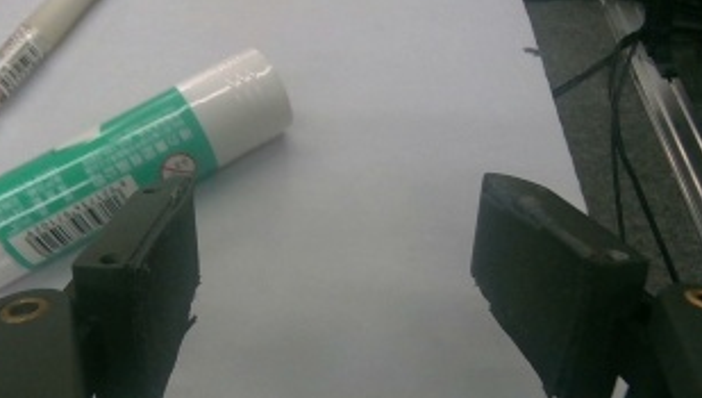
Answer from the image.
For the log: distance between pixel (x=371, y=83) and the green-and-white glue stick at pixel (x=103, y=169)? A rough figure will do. 4 inches
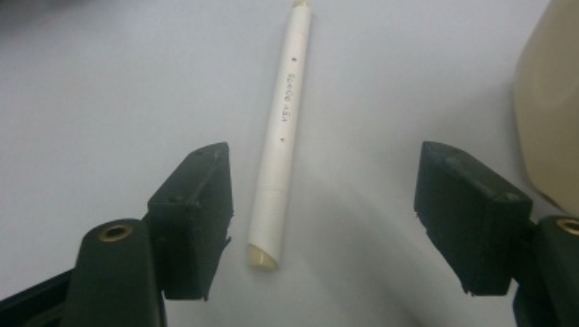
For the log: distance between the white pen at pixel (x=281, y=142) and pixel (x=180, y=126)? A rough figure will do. 2 inches
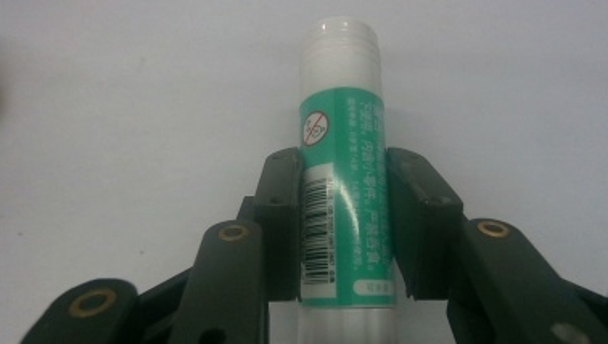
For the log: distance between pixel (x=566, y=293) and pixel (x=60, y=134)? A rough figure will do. 7 inches
